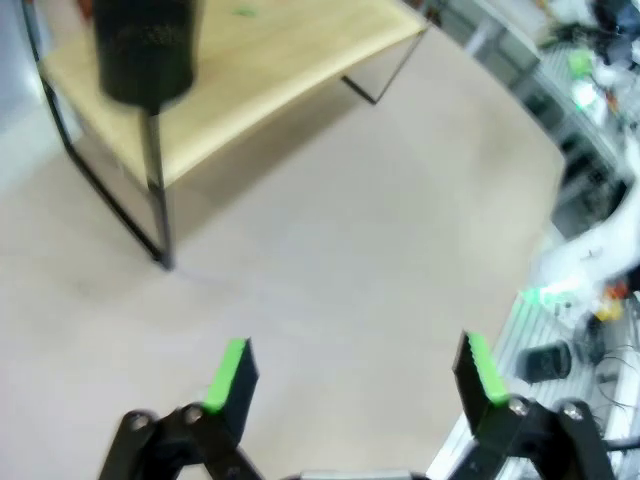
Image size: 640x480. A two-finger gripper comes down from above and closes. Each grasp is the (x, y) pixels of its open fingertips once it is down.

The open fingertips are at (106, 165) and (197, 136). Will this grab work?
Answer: Yes

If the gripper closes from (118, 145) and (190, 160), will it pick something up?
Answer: Yes

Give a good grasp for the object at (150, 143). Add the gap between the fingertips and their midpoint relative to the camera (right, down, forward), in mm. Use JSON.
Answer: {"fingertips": [[126, 158], [178, 145]], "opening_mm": 31, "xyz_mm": [-94, -53, 184]}

